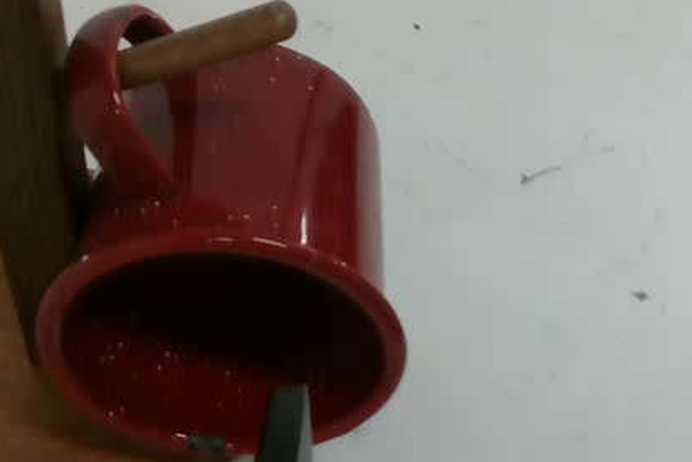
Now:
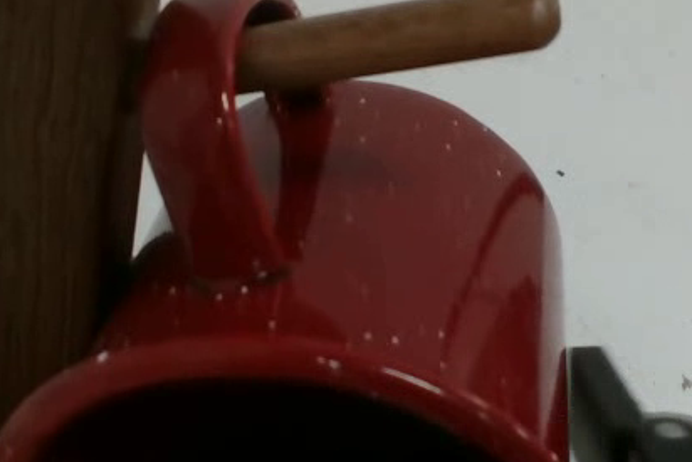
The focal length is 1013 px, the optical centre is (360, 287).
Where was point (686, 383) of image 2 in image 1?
[524, 180]
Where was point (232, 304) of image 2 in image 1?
[152, 213]
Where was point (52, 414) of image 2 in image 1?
[64, 294]
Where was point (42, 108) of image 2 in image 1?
[14, 121]
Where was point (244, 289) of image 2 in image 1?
[157, 203]
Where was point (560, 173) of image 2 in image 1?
[417, 27]
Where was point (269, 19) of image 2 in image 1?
[137, 30]
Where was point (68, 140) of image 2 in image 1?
[33, 135]
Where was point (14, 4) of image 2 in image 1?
out of view
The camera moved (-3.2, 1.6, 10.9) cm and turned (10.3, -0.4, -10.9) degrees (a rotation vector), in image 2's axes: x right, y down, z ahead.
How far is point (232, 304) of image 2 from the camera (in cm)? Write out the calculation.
In image 1: (152, 213)
Lens distortion: small
With the camera's turn undone = (152, 213) rotated by (-10.3, 0.4, 10.9) degrees = (160, 357)
Parallax in x = 160 - 232 = -72 px
Pixels from centre = 160 - 360 = -200 px
Depth = (focal length * move right - pixels from centre * move ahead) / parallax = (1013 * (-3.2) - (-200) * 10.9) / (-72) = (-3241.6 - (-2180)) / (-72) = -1061.6 / (-72) = 14.7 cm
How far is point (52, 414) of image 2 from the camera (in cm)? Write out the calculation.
In image 1: (64, 294)
Lens distortion: small
With the camera's turn undone = (64, 294) rotated by (-10.3, 0.4, 10.9) degrees = (55, 420)
Parallax in y = 420 - 414 = 6 px, too small to triangulate
Depth: about 14.8 cm
